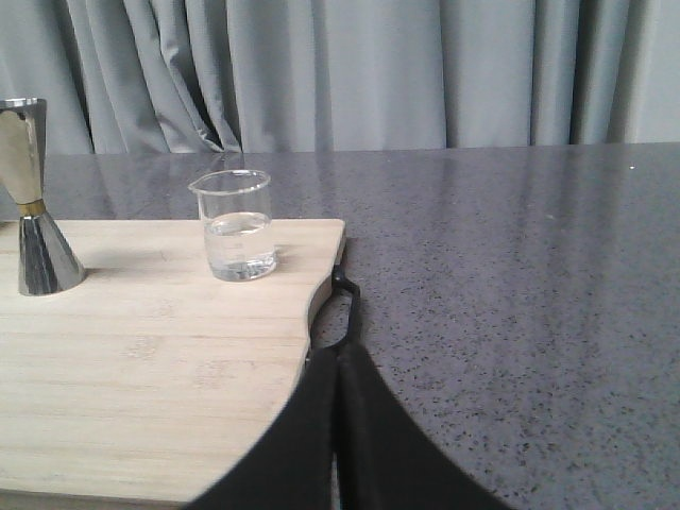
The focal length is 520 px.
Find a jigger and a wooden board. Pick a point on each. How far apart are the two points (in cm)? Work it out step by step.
Jigger: pixel (50, 270), depth ~ 32.8 cm
Wooden board: pixel (145, 376), depth ~ 24.2 cm
Offset in the image plane ~ 10.2 cm
Depth offset = 32.8 - 24.2 = 8.6 cm
Total distance = sqrt(offset in the image plane**2 + depth offset**2) = sqrt(10.2**2 + 8.6**2) = 13.3 cm
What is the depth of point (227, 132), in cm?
75.0
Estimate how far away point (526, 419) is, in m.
0.232
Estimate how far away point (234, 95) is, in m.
0.735
